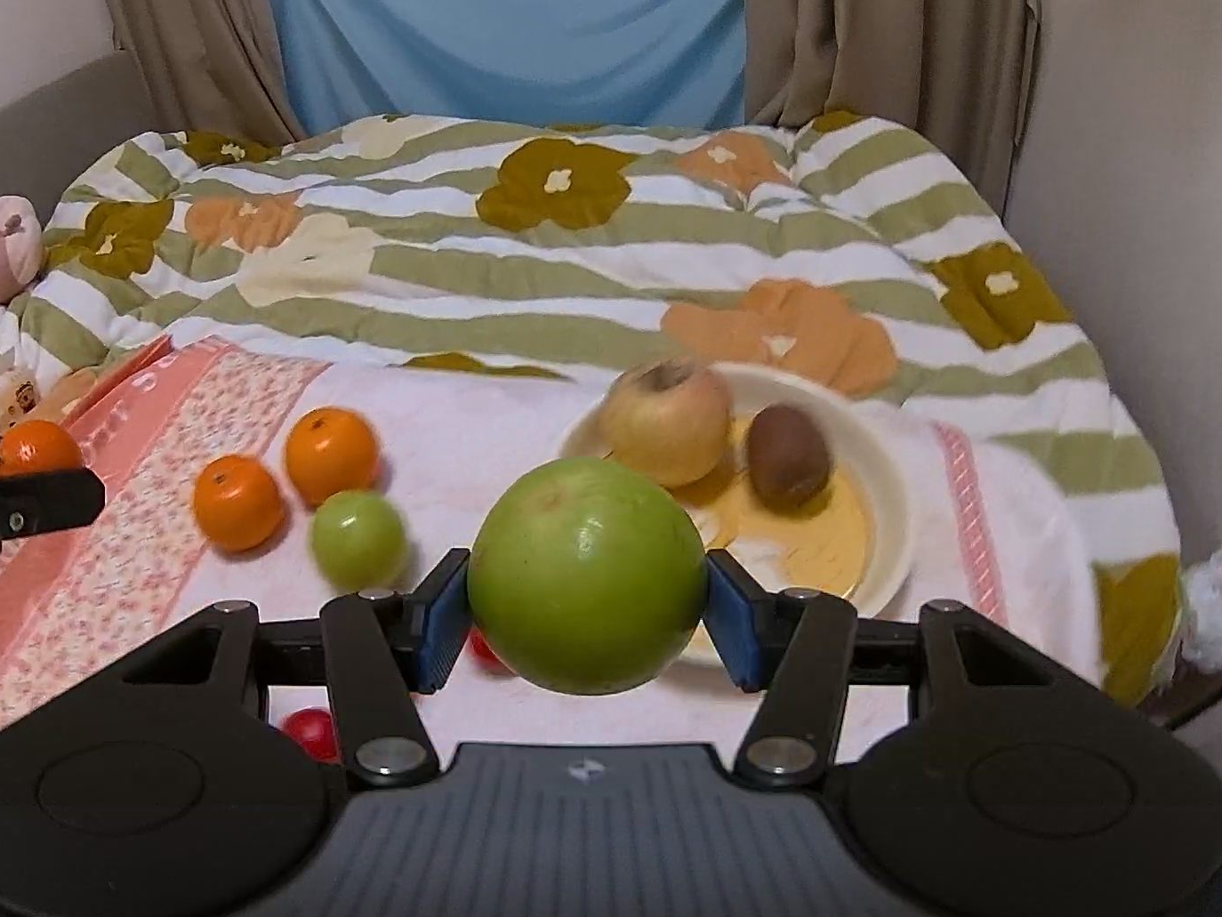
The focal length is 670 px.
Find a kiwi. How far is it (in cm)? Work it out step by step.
Location: (790, 453)
Opposite edges: (744, 462), (833, 454)
Size in pixels = √((833 − 744)² + (462 − 454)²) = 89 px
True size ≈ 4.9 cm
Distance from the camera = focal length × true size ÷ size in pixels = 670 × 4.9 ÷ 89 = 36.9 cm
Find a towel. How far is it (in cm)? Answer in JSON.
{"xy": [432, 429], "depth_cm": 42.3}
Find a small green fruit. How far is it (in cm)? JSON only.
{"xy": [358, 540], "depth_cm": 30.7}
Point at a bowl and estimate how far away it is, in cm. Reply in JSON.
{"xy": [886, 500], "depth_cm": 33.2}
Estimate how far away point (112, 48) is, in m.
1.22
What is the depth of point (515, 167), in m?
1.06
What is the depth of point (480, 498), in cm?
37.7
